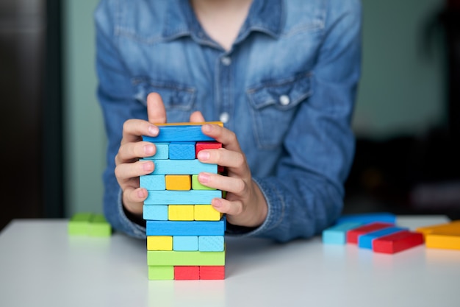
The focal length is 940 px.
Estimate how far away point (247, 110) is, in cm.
121.1
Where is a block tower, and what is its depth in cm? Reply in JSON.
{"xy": [182, 208], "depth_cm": 87.8}
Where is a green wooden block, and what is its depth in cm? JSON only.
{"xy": [184, 258], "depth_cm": 88.6}
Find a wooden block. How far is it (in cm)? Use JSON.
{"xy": [181, 132], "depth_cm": 87.0}
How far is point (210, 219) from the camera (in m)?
0.876
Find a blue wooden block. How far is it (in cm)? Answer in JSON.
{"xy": [186, 227], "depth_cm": 88.0}
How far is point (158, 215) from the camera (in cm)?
88.1
